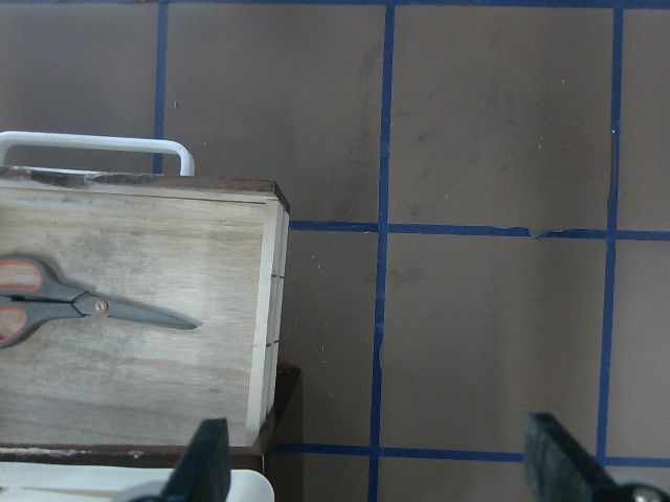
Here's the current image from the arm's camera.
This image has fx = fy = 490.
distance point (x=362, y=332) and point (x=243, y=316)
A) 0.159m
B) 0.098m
A
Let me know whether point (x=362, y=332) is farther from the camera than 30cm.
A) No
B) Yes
B
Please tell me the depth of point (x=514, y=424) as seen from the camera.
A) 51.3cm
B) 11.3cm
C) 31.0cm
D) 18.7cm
A
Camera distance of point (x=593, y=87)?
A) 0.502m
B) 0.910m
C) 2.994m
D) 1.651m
A
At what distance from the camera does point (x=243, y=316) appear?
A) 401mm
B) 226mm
A
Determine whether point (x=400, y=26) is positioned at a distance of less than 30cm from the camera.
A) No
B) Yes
A
